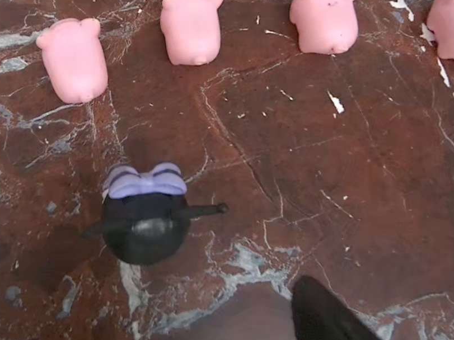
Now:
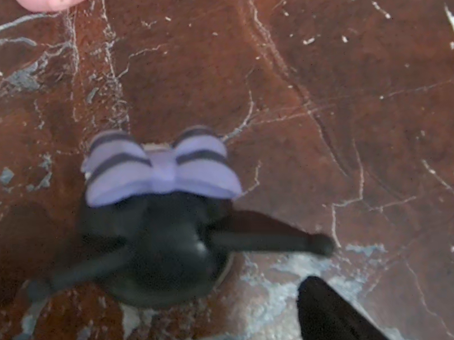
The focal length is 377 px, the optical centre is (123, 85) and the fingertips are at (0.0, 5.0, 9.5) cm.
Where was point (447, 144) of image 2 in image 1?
[336, 179]
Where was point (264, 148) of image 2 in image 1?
[216, 185]
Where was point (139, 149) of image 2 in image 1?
[134, 169]
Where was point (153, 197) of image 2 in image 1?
[142, 196]
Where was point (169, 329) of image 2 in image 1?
[159, 307]
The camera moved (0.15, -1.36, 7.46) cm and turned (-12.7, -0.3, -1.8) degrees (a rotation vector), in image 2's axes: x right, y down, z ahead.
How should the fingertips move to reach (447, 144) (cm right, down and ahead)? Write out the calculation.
Same point in image 1: (336, 179)
Lens distortion: small
With the camera's turn undone = (336, 179) rotated by (12.7, 0.3, 1.8) degrees = (330, 100)
Shift in x = 330 − 447 = -117 px
Pixels from centre = 330 − 123 = 207 px
Depth = (focal length × move right − pixels from centre × move ahead) ÷ shift = (377 × 0.15 − 207 × 7.46) ÷ (-117) = (56.55 − 1544.22) ÷ (-117) = -1487.67 ÷ (-117) = 12.7 cm
Right of the camera = (x − centre x) × depth ÷ focal length = (447 − 123) × 12.7 ÷ 377 = 10.9 cm
Down from the camera = (y − centre y) × depth ÷ focal length = (144 − 85) × 12.7 ÷ 377 = 2.0 cm
Offset = (right, down, depth) − fingertips = (10.9, 2.0, 12.7) − (0.0, 5.0, 9.5) = (10.9, -3.0, 3.2) cm
Between the fingers? no
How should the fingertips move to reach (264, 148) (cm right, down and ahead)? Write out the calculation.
Same point in image 1: (216, 185)
Lens distortion: small
With the camera's turn undone = (216, 185) rotated by (12.7, 0.3, 1.8) degrees = (213, 102)
Shift in x = 213 − 264 = -51 px
Pixels from centre = 213 − 123 = 90 px
Depth = (focal length × move right − pixels from centre × move ahead) ÷ shift = (377 × 0.15 − 90 × 7.46) ÷ (-51) = (56.55 − 671.4) ÷ (-51) = -614.85 ÷ (-51) = 12.1 cm
Right of the camera = (x − centre x) × depth ÷ focal length = (264 − 123) × 12.1 ÷ 377 = 4.5 cm
Down from the camera = (y − centre y) × depth ÷ focal length = (148 − 85) × 12.1 ÷ 377 = 2.0 cm
Offset = (right, down, depth) − fingertips = (4.5, 2.0, 12.1) − (0.0, 5.0, 9.5) = (4.5, -3.0, 2.6) cm
Between the fingers? no
